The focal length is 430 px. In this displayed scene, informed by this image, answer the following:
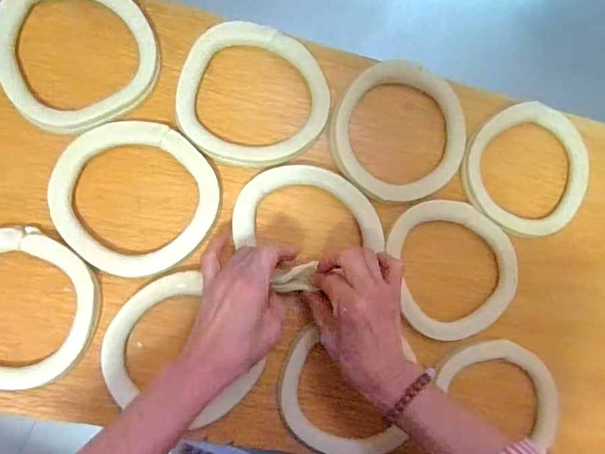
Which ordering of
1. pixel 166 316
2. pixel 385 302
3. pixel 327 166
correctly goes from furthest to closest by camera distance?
pixel 327 166 → pixel 166 316 → pixel 385 302

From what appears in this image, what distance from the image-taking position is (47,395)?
0.404 metres

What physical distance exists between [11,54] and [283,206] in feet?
0.970

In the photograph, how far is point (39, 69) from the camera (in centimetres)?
43.0

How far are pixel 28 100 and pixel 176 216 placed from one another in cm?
17.5

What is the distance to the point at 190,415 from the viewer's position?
0.314 m

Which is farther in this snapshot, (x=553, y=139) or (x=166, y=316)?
(x=553, y=139)

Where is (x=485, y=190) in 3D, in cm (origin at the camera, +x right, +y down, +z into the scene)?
(20.3, -4.0, 47.7)

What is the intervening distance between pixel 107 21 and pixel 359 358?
405mm

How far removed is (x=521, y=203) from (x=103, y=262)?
1.478ft

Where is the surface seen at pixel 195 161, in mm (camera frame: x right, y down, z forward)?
(-107, -65, 434)

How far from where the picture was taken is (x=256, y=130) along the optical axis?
45.5 centimetres

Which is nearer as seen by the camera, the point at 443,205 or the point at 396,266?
the point at 396,266

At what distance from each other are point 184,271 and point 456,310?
308 millimetres

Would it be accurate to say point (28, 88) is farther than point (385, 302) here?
Yes

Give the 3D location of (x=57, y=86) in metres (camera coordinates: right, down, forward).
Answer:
(-0.239, -0.137, 0.432)

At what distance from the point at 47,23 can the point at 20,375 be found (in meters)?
0.338

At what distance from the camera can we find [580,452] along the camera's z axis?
1.552 ft

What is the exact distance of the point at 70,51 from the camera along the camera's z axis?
437 millimetres

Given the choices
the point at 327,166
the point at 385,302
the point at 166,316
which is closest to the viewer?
the point at 385,302

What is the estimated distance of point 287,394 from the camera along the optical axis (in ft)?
1.366

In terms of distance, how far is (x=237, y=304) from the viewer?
345 mm

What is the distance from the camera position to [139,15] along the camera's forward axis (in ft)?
1.442
